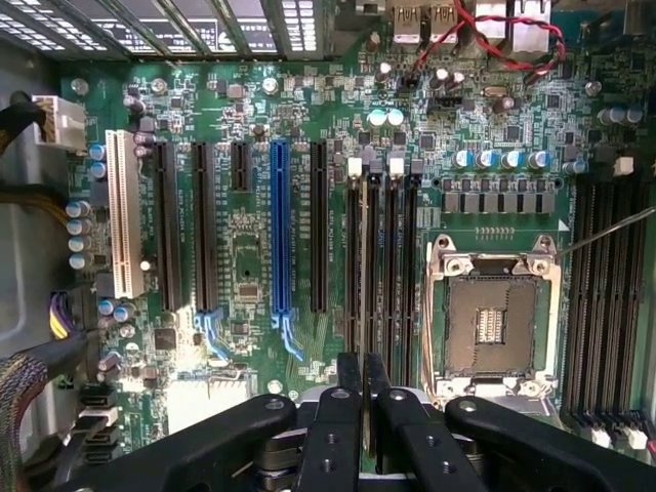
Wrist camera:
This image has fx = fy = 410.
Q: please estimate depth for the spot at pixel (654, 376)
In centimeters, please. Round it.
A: About 22 cm
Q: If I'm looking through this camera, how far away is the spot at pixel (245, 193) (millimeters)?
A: About 215 mm
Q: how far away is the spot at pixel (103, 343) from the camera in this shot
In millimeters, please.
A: About 223 mm
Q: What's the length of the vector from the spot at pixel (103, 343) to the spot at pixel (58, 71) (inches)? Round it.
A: About 6 in
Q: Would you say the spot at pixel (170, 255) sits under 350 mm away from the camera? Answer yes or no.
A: Yes
